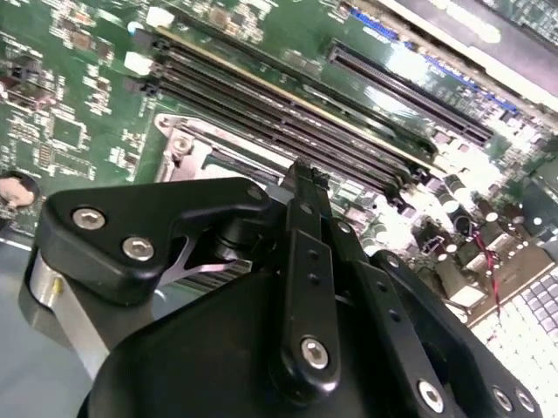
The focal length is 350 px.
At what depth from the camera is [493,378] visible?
80 mm

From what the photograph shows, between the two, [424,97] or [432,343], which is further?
[424,97]

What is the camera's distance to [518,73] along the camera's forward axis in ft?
0.301

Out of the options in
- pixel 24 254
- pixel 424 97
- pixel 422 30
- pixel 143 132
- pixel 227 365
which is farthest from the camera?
pixel 24 254

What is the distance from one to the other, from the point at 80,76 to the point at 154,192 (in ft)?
0.370

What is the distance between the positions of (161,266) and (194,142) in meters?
0.115

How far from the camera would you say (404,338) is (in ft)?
0.248

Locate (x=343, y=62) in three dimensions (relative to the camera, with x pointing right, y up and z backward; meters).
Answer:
(0.028, 0.063, -0.149)

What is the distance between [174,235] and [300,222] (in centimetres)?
3.9

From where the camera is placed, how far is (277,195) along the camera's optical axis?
5.06 inches

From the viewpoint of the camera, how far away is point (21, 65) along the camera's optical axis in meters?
0.159

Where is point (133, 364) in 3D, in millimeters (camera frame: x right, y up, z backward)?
(-23, -25, -54)

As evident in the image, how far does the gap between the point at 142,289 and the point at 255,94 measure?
0.118 m

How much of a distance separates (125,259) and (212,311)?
0.020 meters

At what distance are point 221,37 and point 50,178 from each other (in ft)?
0.432

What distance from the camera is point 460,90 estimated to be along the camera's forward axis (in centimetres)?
16.2

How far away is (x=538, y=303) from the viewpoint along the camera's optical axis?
27.4 centimetres

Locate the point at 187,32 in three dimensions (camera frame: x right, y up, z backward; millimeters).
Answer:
(-35, 67, -132)

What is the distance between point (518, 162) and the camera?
18.4 centimetres

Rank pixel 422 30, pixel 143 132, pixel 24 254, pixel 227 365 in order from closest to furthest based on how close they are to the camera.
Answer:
pixel 227 365
pixel 422 30
pixel 143 132
pixel 24 254

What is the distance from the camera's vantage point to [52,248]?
0.068 meters

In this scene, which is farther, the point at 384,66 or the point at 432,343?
the point at 384,66

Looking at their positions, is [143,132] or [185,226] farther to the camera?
[143,132]
